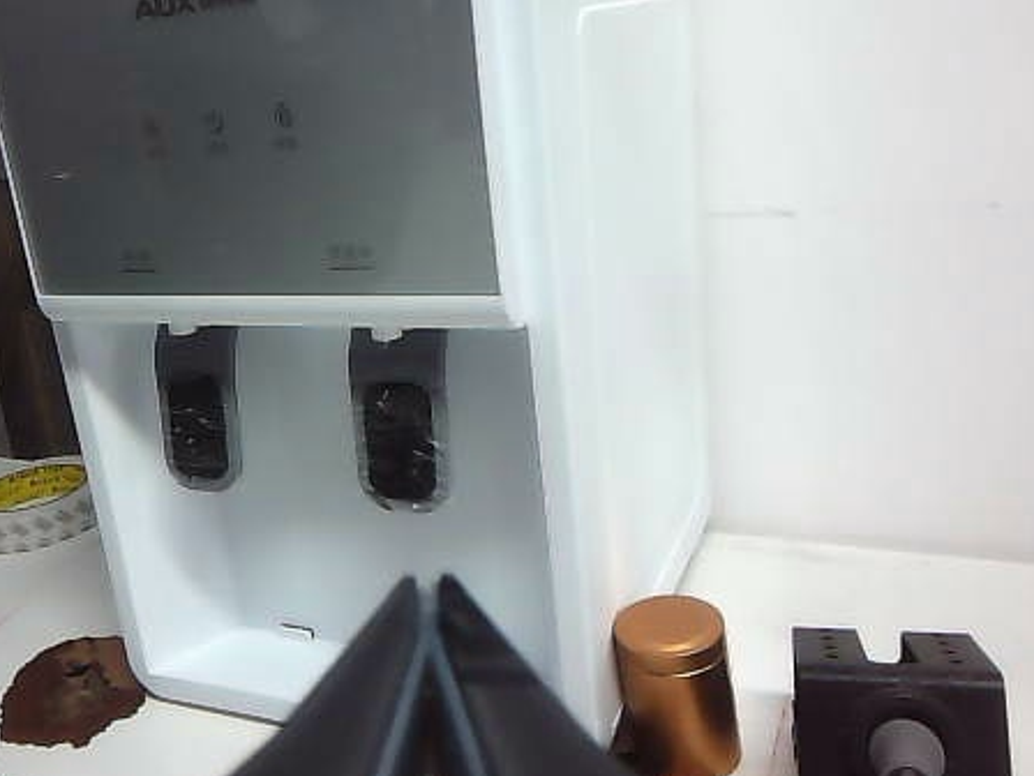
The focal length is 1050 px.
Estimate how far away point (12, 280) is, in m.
2.110
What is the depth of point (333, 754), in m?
0.078
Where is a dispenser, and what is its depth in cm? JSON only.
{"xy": [340, 77], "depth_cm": 36.7}
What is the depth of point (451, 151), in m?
0.359
